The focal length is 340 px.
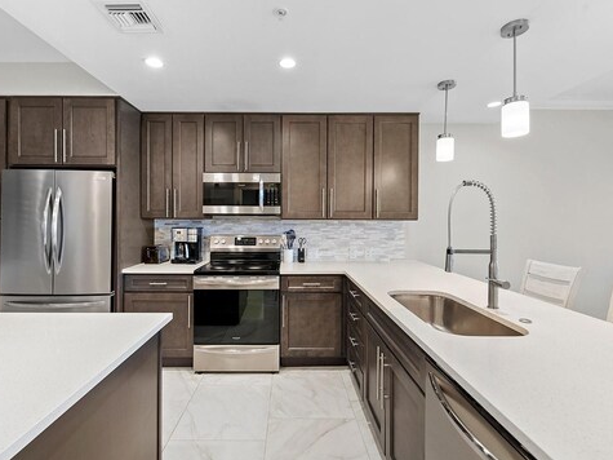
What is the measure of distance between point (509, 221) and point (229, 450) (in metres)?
3.56

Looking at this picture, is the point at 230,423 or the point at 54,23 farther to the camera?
the point at 230,423

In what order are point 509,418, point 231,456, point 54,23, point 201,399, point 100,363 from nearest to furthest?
1. point 509,418
2. point 100,363
3. point 54,23
4. point 231,456
5. point 201,399

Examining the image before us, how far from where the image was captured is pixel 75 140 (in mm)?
2822

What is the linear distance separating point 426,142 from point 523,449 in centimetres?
353

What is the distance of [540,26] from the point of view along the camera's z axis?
185 cm

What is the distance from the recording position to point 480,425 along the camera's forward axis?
938 mm

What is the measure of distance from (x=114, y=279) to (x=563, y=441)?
306 cm

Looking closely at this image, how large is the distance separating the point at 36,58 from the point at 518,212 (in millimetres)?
4916

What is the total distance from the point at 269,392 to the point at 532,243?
10.6 feet

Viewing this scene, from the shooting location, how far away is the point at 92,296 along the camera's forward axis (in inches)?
111

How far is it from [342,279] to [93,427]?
232cm

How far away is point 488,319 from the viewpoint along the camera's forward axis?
1.78 metres

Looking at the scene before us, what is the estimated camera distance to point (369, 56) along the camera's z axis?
7.14ft

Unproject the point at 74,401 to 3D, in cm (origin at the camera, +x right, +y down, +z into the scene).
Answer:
(-60, 43, 88)

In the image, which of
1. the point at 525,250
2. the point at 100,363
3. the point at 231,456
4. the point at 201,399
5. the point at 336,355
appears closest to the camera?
the point at 100,363

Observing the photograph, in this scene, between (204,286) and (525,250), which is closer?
(204,286)

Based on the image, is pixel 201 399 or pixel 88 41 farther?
pixel 201 399

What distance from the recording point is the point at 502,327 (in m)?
1.67

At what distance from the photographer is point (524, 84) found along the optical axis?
278 cm

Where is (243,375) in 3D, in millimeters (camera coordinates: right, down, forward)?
(-556, 1249, 3044)

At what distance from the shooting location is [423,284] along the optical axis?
243cm

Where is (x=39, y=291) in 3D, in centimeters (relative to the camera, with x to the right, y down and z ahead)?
(-216, 49, 272)
